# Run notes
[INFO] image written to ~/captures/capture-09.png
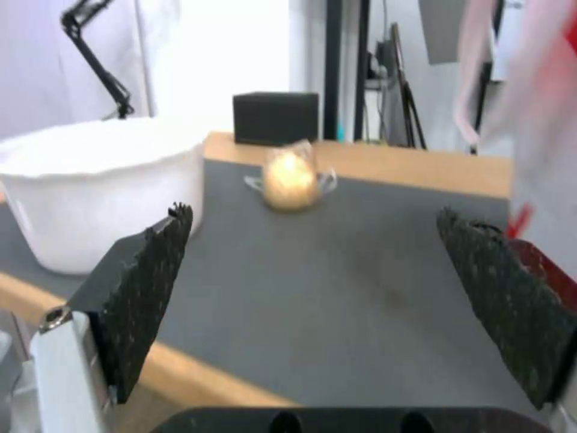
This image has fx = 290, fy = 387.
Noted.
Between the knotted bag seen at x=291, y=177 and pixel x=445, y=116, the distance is 2692 millimetres.
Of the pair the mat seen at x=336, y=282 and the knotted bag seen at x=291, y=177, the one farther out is the knotted bag.
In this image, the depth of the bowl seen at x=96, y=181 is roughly 265 millimetres.
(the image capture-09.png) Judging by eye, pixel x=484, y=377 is 212 millimetres from the camera.
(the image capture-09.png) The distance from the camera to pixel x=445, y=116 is 2614 millimetres.
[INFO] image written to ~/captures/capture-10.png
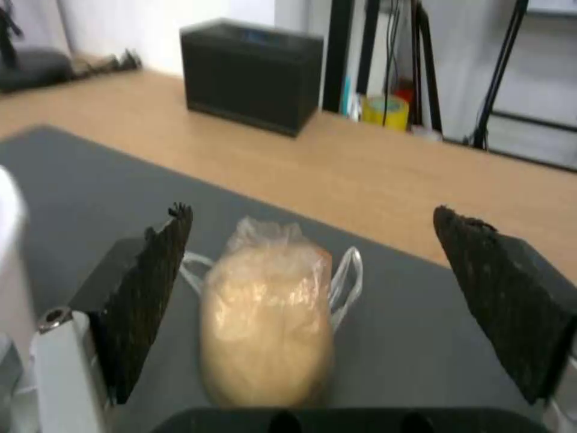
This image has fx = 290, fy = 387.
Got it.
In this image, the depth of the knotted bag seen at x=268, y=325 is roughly 157 millimetres.
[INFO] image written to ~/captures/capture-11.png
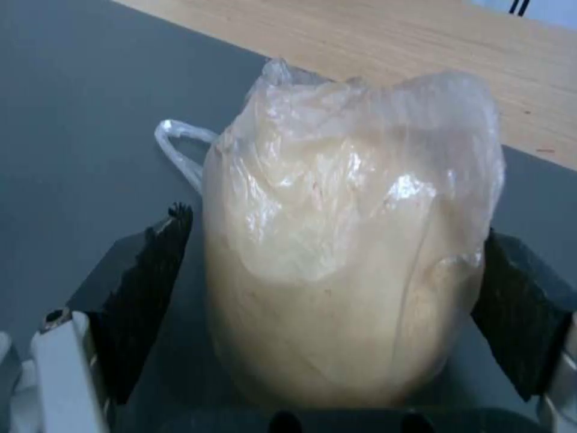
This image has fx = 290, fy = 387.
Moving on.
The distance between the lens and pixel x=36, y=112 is 151 millimetres.
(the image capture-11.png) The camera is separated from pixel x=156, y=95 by 169 millimetres.
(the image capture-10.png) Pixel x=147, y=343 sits 88 millimetres from the camera.
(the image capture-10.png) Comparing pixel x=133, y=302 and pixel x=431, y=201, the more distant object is pixel x=431, y=201.
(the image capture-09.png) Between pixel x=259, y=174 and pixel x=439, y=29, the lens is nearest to pixel x=259, y=174.
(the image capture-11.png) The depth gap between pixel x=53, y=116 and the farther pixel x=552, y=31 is 177 millimetres.
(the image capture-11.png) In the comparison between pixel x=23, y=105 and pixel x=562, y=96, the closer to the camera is pixel x=23, y=105.
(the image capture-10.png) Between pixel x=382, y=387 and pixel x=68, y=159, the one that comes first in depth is pixel x=382, y=387.
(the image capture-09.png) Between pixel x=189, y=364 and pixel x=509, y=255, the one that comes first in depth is pixel x=509, y=255.
